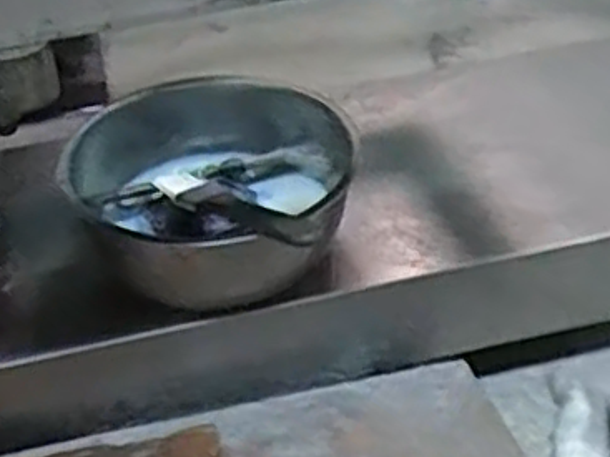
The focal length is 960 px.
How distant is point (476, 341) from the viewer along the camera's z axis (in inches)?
26.56

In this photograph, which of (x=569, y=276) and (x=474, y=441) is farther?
(x=569, y=276)

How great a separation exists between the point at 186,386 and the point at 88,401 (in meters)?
0.065

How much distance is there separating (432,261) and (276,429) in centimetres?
15.0

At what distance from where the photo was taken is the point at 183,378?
628mm

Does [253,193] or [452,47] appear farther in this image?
[452,47]

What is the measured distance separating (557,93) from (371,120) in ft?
0.496

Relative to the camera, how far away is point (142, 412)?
0.627 metres

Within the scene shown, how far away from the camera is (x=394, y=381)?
0.635m

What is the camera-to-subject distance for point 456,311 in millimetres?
656

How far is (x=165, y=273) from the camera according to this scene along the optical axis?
548mm

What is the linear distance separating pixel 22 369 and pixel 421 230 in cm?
27.9

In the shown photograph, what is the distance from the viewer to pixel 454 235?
0.659 m

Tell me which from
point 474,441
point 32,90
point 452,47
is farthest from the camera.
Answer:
point 452,47

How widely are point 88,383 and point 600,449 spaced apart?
0.318 m

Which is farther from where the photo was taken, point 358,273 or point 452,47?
point 452,47

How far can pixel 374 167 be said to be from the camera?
71.3cm

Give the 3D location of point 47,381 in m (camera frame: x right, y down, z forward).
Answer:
(-0.161, 0.096, 0.589)

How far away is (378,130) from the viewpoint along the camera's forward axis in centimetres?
74.6

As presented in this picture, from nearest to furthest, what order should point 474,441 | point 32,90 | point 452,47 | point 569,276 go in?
point 32,90 < point 474,441 < point 569,276 < point 452,47

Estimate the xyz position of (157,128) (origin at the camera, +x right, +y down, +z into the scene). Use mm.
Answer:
(-101, -68, 645)

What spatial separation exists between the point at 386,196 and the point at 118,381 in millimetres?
228

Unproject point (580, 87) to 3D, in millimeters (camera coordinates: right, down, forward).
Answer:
(219, -113, 785)
